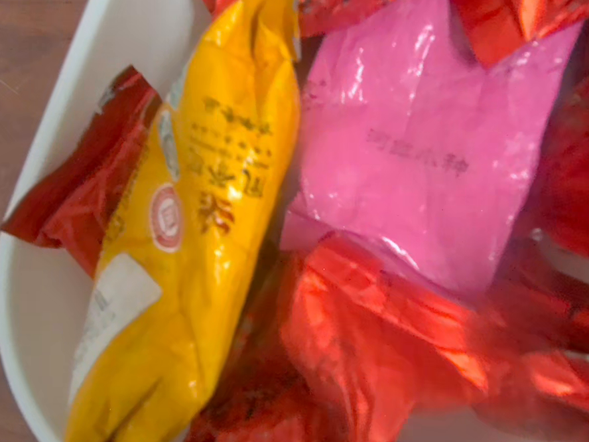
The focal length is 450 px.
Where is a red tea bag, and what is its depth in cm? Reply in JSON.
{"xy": [63, 213], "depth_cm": 12.1}
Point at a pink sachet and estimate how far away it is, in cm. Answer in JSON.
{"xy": [421, 127], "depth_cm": 11.2}
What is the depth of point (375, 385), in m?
0.088
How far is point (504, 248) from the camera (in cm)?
11.8
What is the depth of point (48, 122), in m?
0.121
